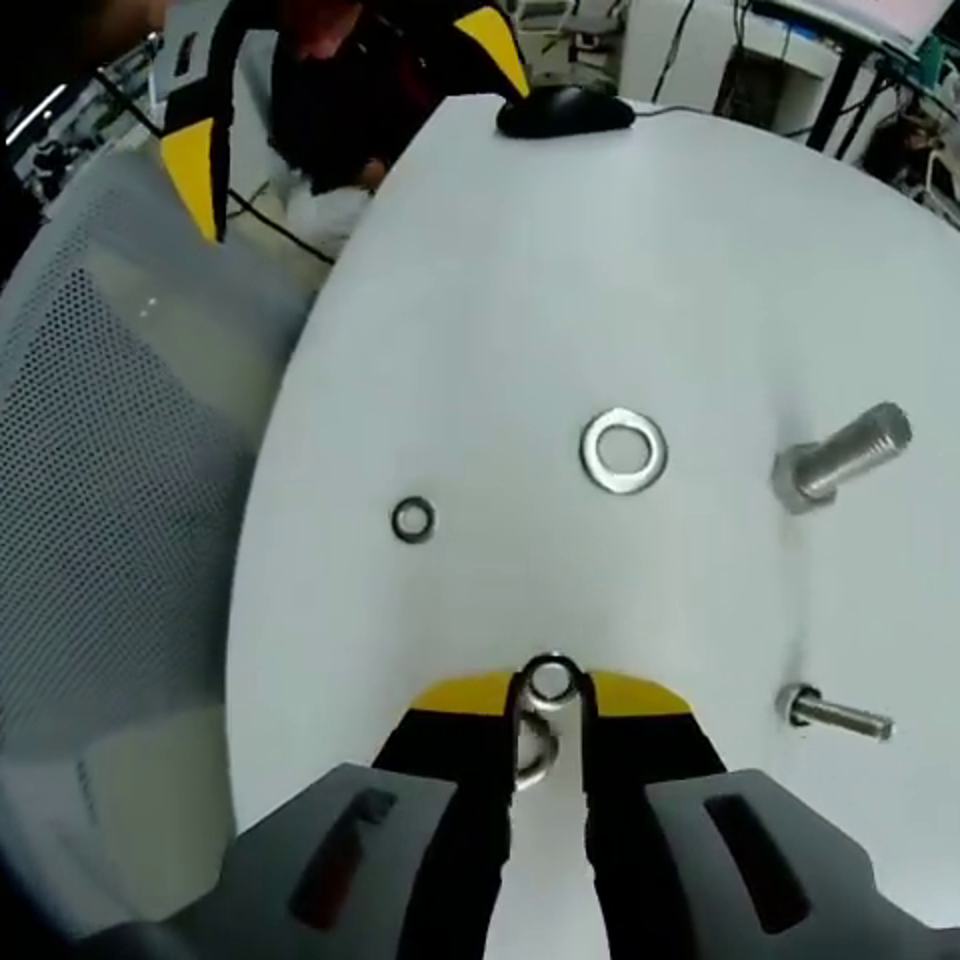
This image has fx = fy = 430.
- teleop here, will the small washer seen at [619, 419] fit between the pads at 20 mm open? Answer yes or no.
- no
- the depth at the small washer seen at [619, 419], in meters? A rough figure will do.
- about 0.17 m
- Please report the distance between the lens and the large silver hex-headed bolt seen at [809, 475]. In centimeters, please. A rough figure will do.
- about 14 cm
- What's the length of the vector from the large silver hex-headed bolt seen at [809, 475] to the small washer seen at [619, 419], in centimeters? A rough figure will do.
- about 8 cm
